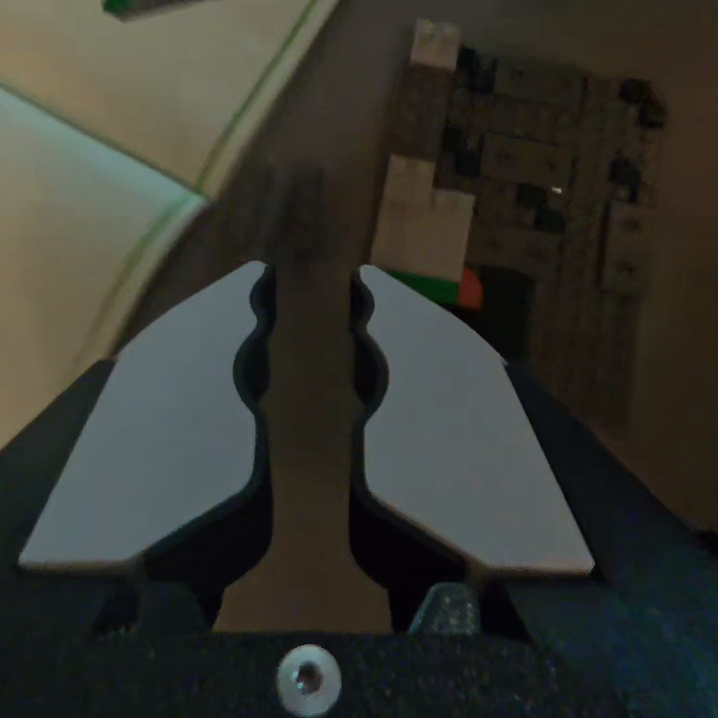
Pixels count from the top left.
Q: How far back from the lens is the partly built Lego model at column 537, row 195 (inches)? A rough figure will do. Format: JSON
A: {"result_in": 8}
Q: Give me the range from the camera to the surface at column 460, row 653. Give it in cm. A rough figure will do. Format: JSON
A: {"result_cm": 6}
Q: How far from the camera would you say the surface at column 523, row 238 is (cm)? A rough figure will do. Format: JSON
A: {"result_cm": 19}
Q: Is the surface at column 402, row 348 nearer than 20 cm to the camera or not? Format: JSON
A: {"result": true}
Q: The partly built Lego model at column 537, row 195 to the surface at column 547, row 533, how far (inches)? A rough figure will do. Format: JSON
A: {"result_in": 6}
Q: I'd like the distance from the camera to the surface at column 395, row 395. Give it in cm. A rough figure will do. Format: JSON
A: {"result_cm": 9}
